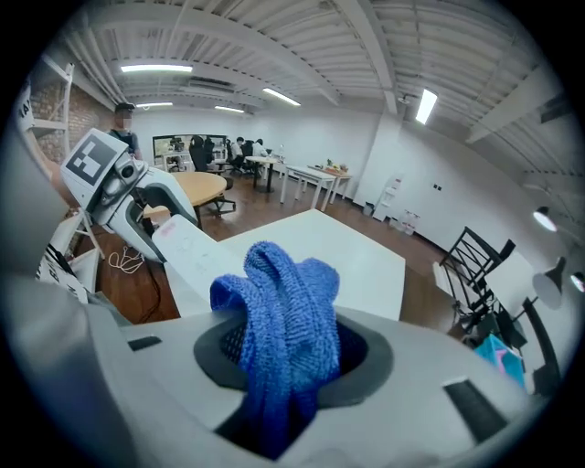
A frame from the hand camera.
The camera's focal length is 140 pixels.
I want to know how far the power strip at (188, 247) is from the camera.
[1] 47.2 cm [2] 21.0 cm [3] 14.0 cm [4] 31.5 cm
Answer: [3]
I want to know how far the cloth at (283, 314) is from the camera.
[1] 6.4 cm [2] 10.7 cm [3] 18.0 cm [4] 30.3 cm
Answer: [1]
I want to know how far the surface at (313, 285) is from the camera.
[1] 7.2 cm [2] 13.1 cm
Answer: [1]
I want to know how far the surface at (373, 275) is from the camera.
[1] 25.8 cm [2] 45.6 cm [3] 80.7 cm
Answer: [2]
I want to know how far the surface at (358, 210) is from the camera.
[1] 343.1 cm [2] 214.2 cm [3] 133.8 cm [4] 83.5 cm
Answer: [1]
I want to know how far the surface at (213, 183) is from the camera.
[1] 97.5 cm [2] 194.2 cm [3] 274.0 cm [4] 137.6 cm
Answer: [1]
